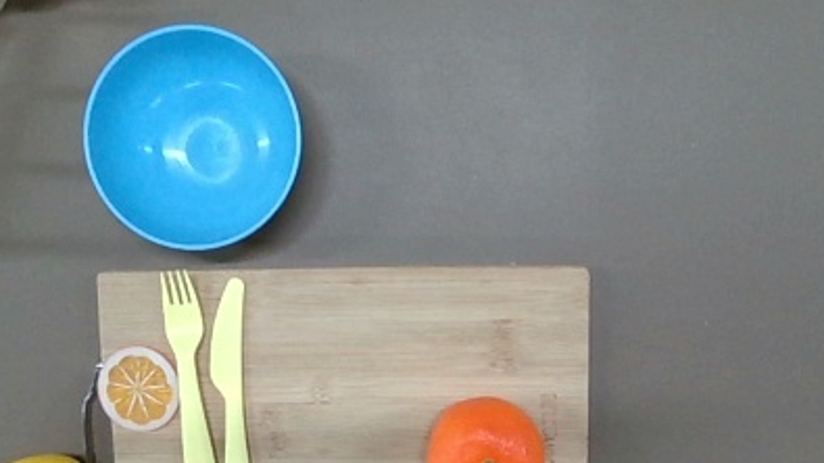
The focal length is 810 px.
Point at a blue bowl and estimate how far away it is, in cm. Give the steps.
Pixel: (192, 132)
Edges: (192, 26), (192, 249)
Apparent size = 249 - 26 = 223 px
Real size ~ 13.4 cm
Depth = focal length * real size / apparent size = 810 * 13.4 / 223 = 48.7 cm
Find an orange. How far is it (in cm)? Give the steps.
Pixel: (485, 445)
Edges: (428, 455), (543, 455)
Apparent size = 543 - 428 = 115 px
Real size ~ 7.1 cm
Depth = focal length * real size / apparent size = 810 * 7.1 / 115 = 50.0 cm
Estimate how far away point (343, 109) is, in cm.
53.5
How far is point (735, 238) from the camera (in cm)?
53.6
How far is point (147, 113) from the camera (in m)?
0.51
